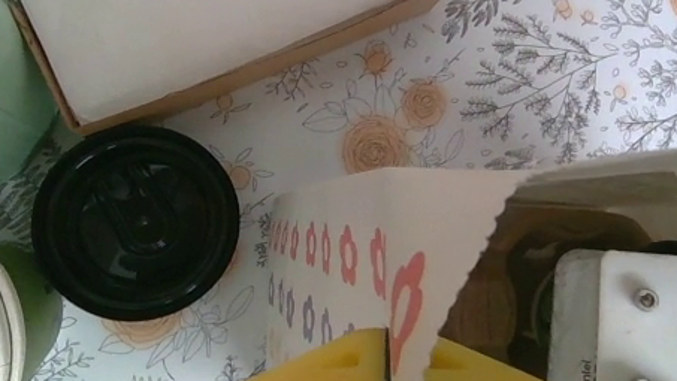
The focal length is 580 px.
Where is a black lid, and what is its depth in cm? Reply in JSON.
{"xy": [135, 221], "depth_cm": 28.3}
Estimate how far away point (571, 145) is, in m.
0.373
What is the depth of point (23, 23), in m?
0.252
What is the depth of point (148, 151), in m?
0.274
